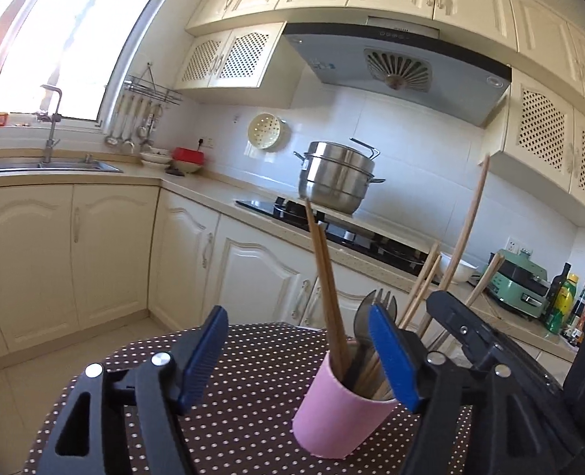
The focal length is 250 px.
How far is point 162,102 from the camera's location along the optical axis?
129.8 centimetres

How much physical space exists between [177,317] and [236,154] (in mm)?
1023

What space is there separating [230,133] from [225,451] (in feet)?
5.389

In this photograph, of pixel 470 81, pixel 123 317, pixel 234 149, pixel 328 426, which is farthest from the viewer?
pixel 234 149

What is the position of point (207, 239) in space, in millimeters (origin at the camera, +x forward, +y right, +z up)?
(894, -315, -6)

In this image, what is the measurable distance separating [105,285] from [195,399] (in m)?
1.151

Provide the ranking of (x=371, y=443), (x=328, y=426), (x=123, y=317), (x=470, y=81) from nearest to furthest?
(x=328, y=426) < (x=371, y=443) < (x=470, y=81) < (x=123, y=317)

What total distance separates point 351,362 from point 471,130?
1.257 metres

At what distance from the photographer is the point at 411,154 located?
3.484ft

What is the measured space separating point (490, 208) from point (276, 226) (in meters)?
1.004

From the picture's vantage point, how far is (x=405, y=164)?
3.542ft

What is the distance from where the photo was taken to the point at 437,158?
3.296 feet

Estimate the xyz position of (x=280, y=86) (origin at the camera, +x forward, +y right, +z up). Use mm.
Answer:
(1161, -69, 806)

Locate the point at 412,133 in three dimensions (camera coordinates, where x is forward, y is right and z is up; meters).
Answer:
(1.046, 0.582, 0.511)

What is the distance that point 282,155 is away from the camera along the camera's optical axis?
1363 mm

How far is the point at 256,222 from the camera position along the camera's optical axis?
0.791 meters

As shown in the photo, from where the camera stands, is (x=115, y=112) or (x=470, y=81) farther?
(x=115, y=112)

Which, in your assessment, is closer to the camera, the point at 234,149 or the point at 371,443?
the point at 371,443

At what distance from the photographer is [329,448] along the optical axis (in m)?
0.170

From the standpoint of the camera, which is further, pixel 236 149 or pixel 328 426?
pixel 236 149

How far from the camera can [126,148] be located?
120.2cm

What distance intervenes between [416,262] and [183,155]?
1445 mm

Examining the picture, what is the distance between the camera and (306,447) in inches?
7.09
